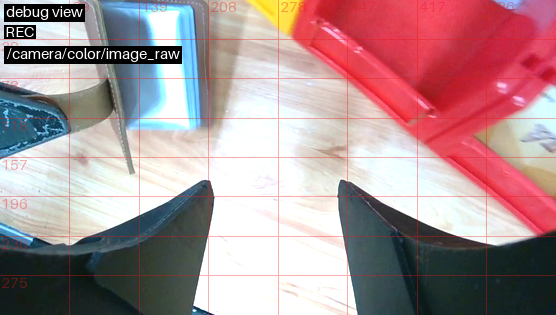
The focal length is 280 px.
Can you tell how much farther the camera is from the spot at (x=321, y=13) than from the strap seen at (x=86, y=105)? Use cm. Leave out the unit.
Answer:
3.2
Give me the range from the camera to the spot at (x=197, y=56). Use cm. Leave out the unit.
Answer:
21.2
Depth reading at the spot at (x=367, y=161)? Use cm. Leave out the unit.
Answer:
23.5
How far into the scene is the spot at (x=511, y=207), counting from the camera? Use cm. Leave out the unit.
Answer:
18.9
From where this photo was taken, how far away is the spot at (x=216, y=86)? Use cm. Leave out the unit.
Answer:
25.2
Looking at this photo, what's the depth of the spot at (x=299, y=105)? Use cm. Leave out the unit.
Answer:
23.9
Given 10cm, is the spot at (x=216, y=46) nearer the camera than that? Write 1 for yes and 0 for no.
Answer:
0
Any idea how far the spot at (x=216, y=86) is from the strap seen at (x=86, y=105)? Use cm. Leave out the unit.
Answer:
12.1
